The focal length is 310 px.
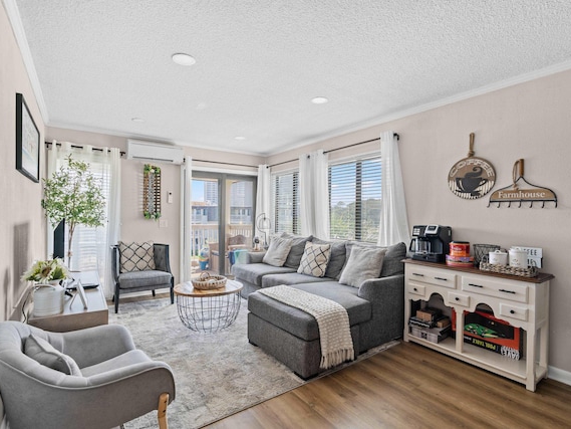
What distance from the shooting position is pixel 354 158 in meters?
4.49

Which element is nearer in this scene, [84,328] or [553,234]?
[84,328]

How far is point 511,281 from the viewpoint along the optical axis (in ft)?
8.43

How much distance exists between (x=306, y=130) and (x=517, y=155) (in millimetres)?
2635

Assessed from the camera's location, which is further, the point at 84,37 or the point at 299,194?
the point at 299,194

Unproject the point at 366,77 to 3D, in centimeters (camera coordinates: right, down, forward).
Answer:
(74, -125, 287)

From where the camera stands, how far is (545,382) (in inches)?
101

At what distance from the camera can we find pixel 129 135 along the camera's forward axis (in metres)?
4.83

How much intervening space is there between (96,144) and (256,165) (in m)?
2.83

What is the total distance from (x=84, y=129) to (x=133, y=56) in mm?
2669

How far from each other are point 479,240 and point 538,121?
1.16m

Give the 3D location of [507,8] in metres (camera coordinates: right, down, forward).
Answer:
(1.33, -1.24, 1.92)

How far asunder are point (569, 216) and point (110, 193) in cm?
534

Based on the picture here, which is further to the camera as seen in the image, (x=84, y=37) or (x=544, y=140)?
(x=544, y=140)

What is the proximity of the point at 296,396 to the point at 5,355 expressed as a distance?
1.79 metres

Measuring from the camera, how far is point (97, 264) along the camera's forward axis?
4.57m

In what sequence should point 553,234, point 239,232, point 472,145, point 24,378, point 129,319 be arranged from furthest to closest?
1. point 239,232
2. point 129,319
3. point 472,145
4. point 553,234
5. point 24,378

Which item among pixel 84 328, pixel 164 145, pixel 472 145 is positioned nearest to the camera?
pixel 84 328

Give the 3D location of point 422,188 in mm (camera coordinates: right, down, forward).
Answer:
(1569, -298, 3611)

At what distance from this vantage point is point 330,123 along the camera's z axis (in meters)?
4.31

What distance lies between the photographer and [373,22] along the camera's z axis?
2.04 m

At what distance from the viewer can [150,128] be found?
4.50 m

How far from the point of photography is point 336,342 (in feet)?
8.68
